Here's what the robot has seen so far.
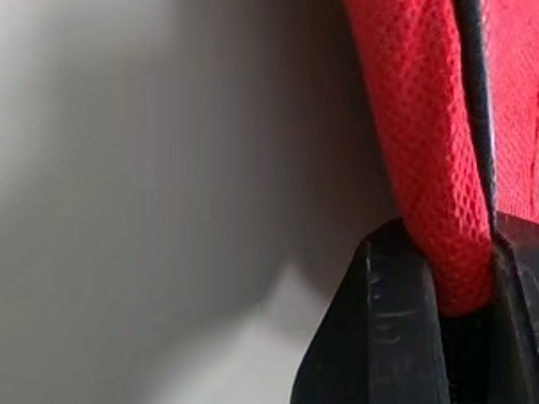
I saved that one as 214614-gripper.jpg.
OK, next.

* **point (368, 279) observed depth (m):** 0.071
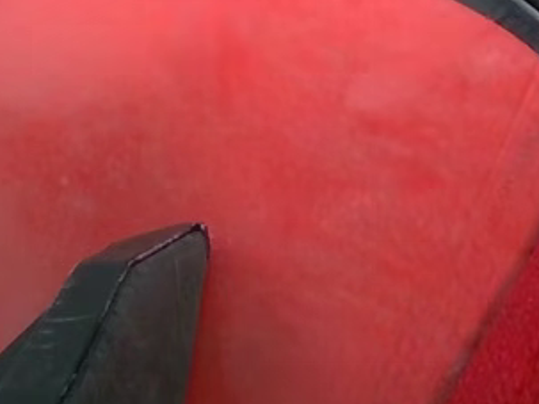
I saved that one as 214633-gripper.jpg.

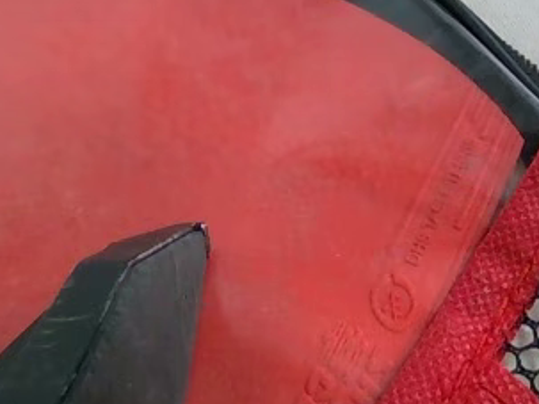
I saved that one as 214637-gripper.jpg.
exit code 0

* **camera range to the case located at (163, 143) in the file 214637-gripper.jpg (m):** 0.120
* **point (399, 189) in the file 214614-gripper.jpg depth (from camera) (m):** 0.075
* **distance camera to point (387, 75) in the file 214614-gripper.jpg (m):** 0.071
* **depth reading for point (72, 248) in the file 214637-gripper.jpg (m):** 0.114
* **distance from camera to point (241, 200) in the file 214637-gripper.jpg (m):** 0.115
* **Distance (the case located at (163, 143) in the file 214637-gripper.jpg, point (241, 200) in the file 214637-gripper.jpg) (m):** 0.017
